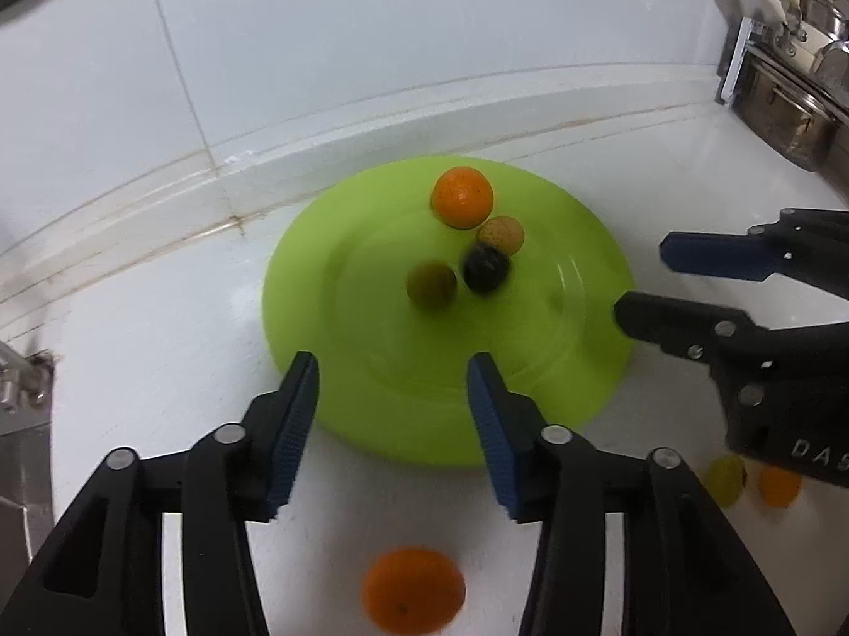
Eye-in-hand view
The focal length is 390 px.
[request] To bring the camera into contact with one of the large orange at pixel (413, 590) or the green fruit at pixel (430, 283), which needs less travel?
[reply] the large orange
[request] Which is safer from a crop that removes the bottom part of the photo, the large orange at pixel (413, 590) or the green fruit at pixel (430, 283)?
[reply] the green fruit
